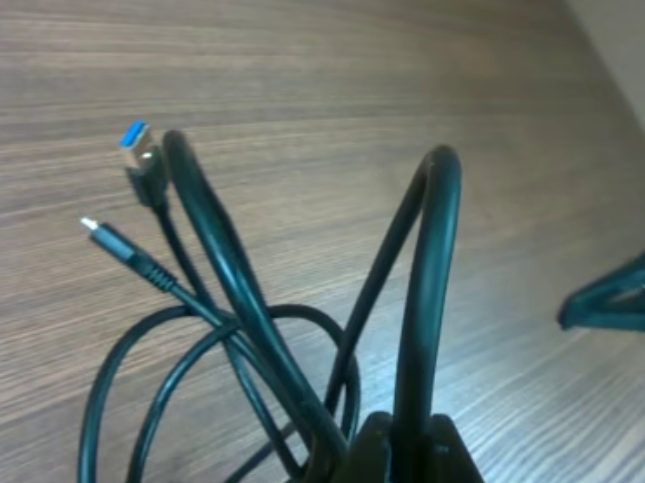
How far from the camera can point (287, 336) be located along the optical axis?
0.39 meters

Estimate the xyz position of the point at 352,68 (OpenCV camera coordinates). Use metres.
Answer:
(0.030, -0.165, 0.541)

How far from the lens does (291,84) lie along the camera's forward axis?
0.49 m

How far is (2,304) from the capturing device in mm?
322

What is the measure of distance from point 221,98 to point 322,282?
0.534 ft

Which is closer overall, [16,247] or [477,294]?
[16,247]

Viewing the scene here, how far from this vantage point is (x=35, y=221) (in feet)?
1.14

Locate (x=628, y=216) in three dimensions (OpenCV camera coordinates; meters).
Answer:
(0.403, -0.033, 0.690)

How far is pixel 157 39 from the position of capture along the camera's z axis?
0.45m

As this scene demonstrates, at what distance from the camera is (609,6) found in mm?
835

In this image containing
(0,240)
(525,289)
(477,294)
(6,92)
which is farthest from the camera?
(525,289)

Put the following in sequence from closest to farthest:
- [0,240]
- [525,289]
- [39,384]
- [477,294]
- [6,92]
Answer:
[39,384], [0,240], [6,92], [477,294], [525,289]

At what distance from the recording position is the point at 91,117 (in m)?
0.39

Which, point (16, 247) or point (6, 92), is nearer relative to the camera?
point (16, 247)

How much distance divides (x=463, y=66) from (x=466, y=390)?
38.3cm

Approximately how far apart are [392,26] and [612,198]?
359 millimetres

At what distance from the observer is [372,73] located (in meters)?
0.55

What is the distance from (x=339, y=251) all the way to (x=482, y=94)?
31.6 cm

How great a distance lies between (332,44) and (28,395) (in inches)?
15.28

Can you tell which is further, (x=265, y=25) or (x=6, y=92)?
(x=265, y=25)

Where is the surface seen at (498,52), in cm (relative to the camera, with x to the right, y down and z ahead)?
(22.5, -24.2, 69.7)

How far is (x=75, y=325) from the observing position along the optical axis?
1.092ft

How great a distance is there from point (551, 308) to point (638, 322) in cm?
32.5
